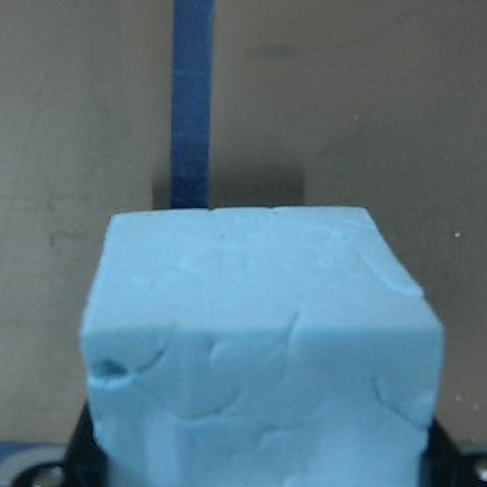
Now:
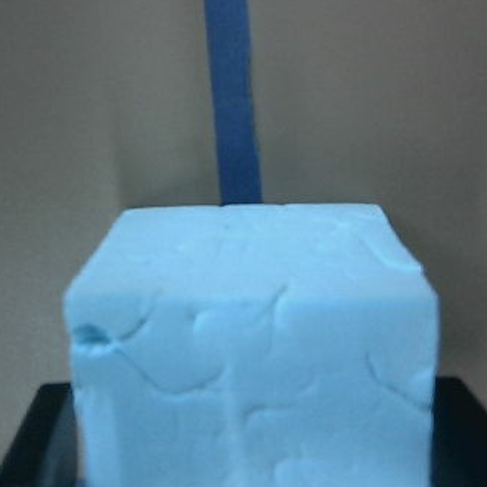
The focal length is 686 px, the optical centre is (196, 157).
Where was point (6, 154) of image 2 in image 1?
out of view
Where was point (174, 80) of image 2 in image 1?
out of view
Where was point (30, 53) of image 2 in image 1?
out of view
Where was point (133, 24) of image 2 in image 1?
out of view
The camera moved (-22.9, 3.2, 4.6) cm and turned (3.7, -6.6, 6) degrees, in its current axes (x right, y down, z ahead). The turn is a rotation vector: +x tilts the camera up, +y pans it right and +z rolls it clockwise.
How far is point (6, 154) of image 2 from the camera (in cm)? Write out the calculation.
Same point in image 1: out of view, so can't triangulate
Depth by eye ≈ 17.0 cm
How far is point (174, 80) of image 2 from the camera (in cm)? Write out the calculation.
Same point in image 1: out of view, so can't triangulate
Depth by eye ≈ 16.2 cm
